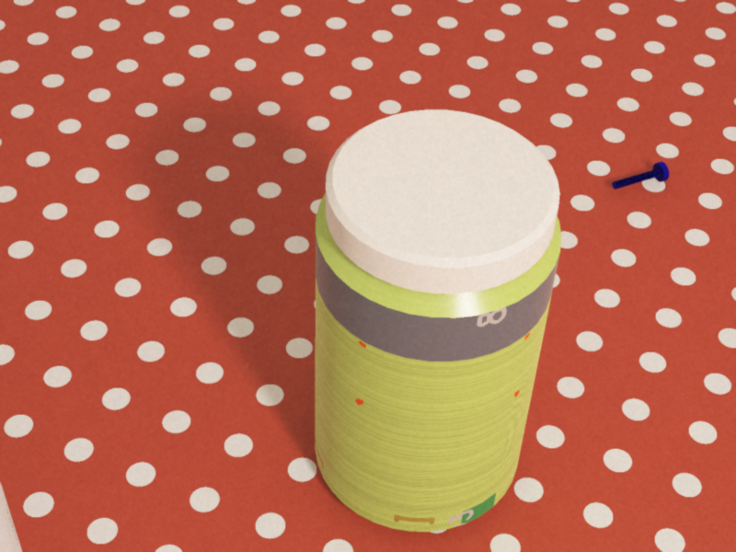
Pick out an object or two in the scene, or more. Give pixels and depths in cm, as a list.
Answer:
- bolt [656,173]: 59.6 cm

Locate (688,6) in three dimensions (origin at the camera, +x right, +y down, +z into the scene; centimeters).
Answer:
(18.1, -15.2, 70.6)

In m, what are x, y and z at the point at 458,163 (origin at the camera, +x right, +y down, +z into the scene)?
(0.028, -0.035, 0.389)

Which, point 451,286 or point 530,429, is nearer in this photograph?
point 451,286

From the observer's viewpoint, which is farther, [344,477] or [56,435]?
[56,435]

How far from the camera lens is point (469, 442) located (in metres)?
0.420

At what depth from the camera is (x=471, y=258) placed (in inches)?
14.20

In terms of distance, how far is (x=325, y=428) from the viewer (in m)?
0.446

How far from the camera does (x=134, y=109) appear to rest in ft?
2.057

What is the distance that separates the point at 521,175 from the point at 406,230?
0.044m

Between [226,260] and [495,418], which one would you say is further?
[226,260]

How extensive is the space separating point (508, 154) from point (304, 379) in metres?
0.158

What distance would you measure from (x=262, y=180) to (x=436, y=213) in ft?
0.764

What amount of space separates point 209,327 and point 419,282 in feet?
0.600

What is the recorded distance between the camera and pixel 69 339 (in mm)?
521

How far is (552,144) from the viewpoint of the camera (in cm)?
61.8

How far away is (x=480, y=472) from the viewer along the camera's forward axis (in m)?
0.437

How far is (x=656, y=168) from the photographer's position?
0.599m
